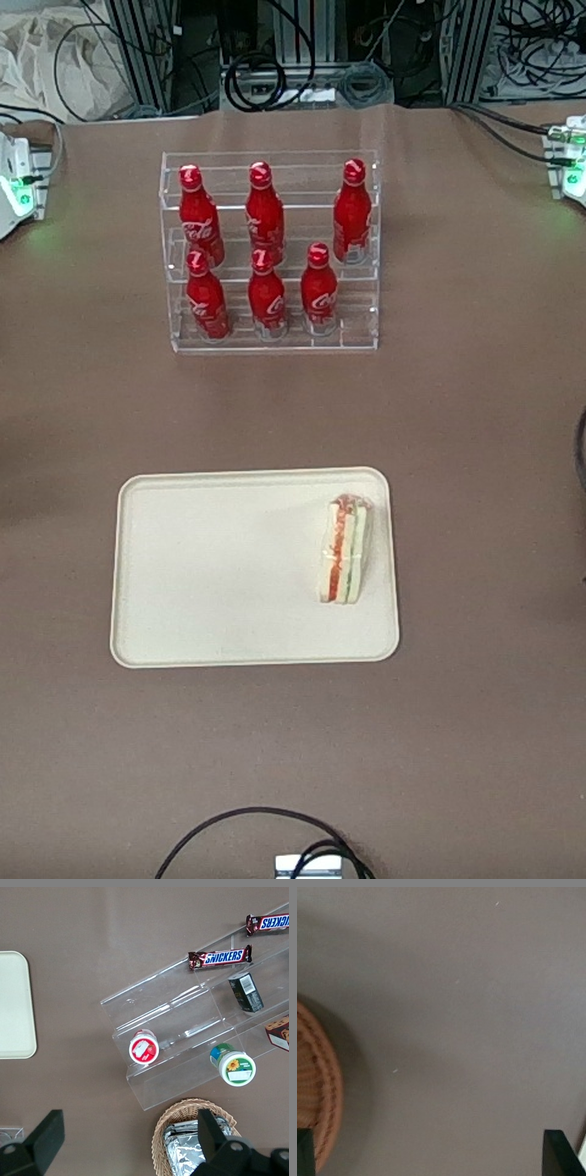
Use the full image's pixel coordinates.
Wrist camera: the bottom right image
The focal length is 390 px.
How much is the distance from the spot at (511, 905) to the spot at (532, 1133)? In m, please. Tell me briefly. Answer: Somewhere around 0.300 metres.
What's the length of the vector from the spot at (490, 1079) to the spot at (567, 1034)? In m, please. Tell me briefly. Answer: About 0.117 metres apart.
How much is the distance from the spot at (424, 946) to the spot at (447, 889)? In m, please. Tell me briefly. Answer: 0.081 metres or so.
Please report the distance between the lens and the spot at (447, 889). In m, please. Answer in a sentence. Answer: The spot at (447, 889) sits about 0.500 metres away.
